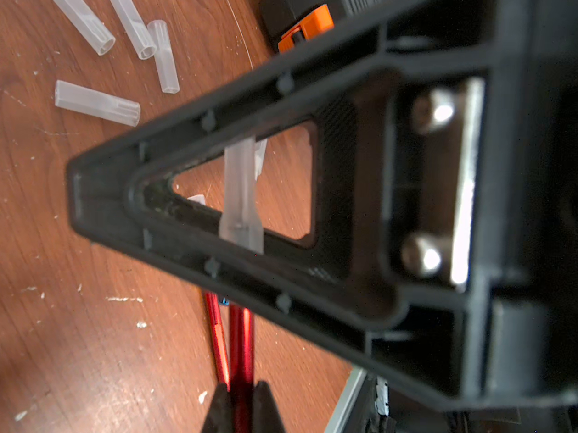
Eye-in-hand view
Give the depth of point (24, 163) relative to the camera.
About 4.8 inches from the camera.
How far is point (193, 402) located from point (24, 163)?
Estimated: 5.7 inches.
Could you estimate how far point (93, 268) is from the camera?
5.5 inches.
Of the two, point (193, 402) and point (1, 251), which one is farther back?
Point (193, 402) is further.
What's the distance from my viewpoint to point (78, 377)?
I'd say 4.9 inches.
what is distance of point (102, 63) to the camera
6.5 inches.
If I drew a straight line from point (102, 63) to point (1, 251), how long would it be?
I get 4.3 inches.
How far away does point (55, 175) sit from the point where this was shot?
Estimated at 5.2 inches.
